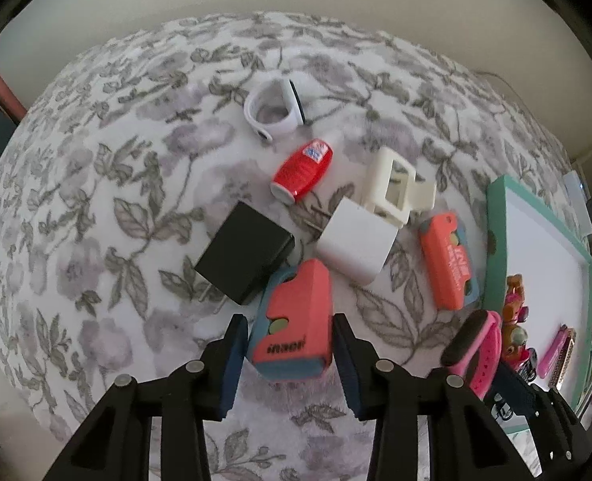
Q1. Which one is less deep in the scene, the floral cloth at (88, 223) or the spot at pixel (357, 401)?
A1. The spot at pixel (357, 401), I think.

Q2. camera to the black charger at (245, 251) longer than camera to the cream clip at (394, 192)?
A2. no

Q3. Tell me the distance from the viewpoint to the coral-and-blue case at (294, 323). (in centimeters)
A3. Maybe 10.4 centimeters.

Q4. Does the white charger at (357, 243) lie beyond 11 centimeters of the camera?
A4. yes

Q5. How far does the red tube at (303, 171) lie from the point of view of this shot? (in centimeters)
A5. I'd estimate 16.5 centimeters.

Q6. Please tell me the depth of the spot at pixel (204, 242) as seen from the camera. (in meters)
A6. That's 0.167 meters.

